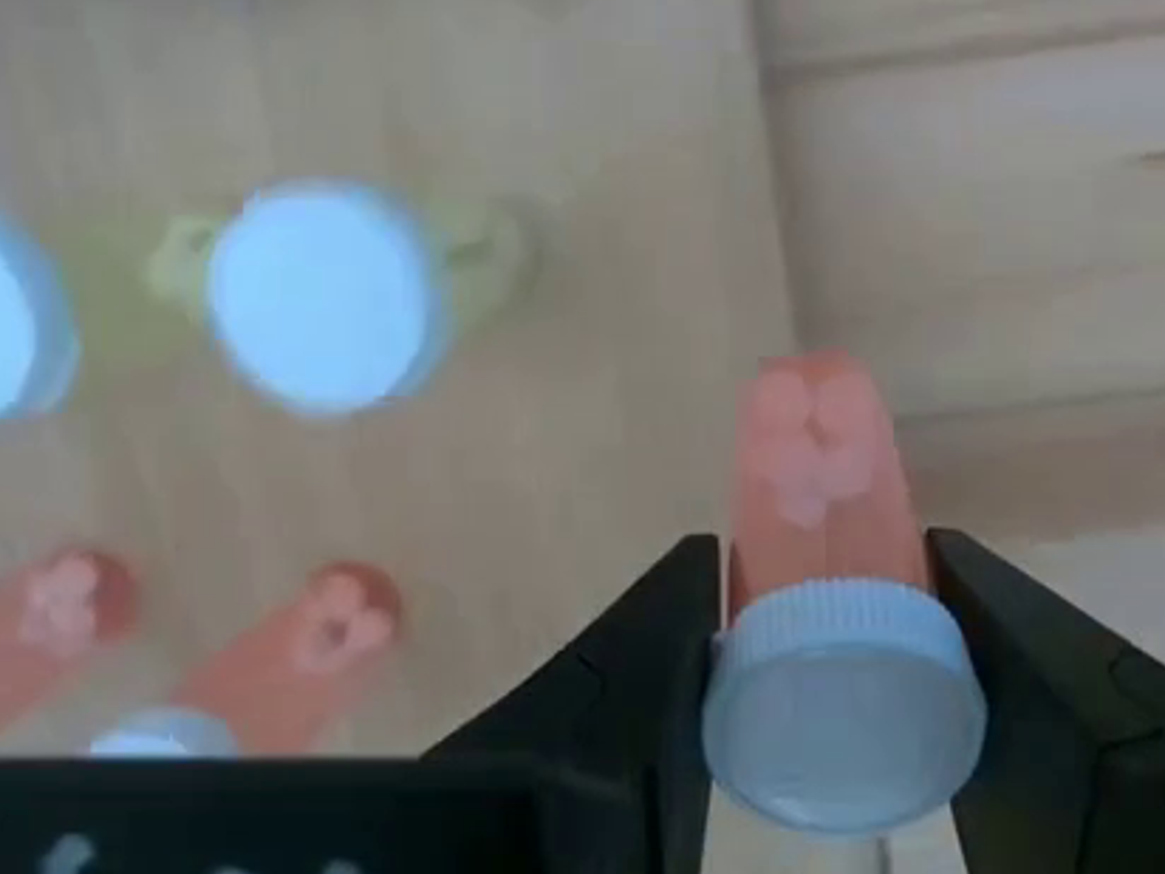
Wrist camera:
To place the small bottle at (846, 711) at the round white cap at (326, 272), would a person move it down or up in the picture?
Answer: up
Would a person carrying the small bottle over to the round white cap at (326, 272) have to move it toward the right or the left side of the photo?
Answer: left
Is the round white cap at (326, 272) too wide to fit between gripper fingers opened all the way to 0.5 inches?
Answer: yes
